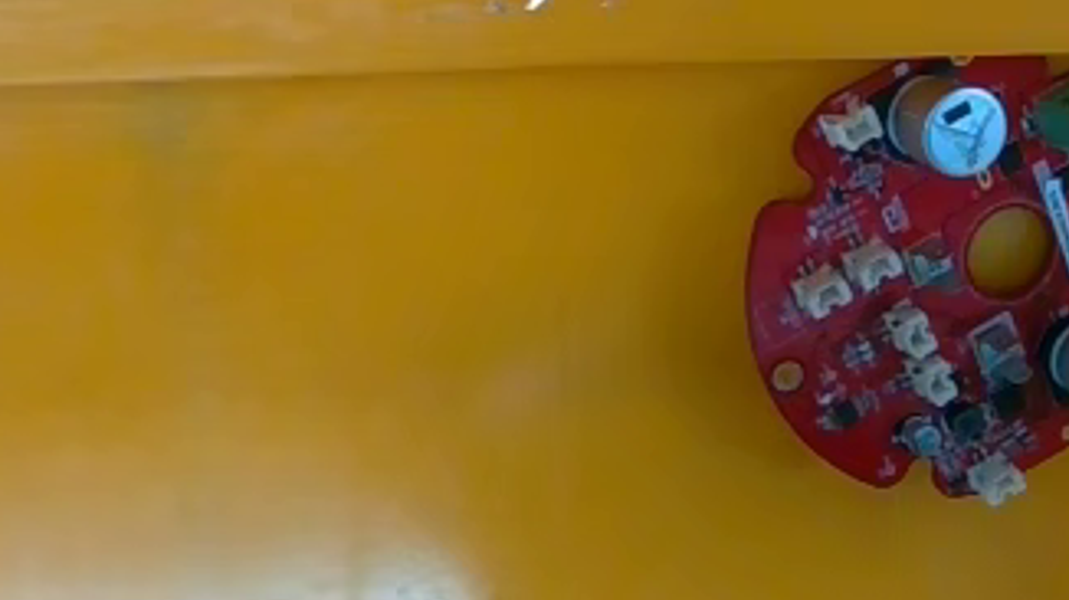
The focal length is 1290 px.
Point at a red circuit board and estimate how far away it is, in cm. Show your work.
Position in the image: (841, 388)
Opposite edges: (846, 469), (1036, 124)
Size in the image = √((1036 - 846)² + (469 - 124)²) = 394 px
Physical size ≈ 7.6 cm
Depth = focal length · physical size / size in the image = 1290 · 7.6 / 394 = 24.9 cm
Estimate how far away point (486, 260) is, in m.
0.253
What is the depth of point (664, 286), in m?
0.256
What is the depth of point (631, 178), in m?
0.249
